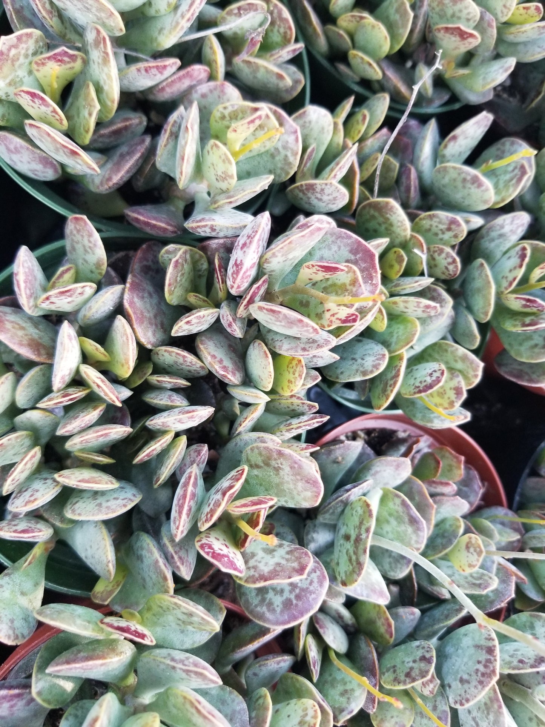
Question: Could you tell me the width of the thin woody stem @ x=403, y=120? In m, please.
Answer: 0.002 m

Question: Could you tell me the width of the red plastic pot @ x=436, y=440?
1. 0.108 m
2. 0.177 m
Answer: 1. 0.108 m

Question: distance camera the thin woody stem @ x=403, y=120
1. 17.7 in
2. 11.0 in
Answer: 2. 11.0 in

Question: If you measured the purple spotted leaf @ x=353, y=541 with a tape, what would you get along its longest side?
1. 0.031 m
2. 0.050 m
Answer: 1. 0.031 m

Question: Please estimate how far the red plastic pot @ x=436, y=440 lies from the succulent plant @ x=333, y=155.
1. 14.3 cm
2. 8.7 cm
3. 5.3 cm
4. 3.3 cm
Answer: 1. 14.3 cm

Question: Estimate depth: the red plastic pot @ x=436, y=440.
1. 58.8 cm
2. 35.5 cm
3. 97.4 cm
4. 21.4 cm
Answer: 2. 35.5 cm

